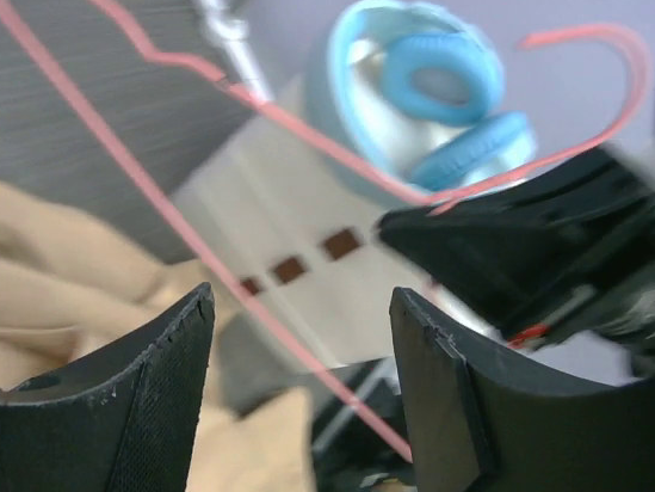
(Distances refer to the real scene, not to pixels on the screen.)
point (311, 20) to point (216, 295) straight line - 0.470 metres
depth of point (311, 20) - 0.733 metres
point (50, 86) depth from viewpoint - 0.488 metres
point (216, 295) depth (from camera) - 0.533 metres
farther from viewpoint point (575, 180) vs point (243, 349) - point (243, 349)
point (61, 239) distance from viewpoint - 0.407 metres
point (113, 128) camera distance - 0.521 metres
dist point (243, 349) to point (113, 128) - 0.292 metres
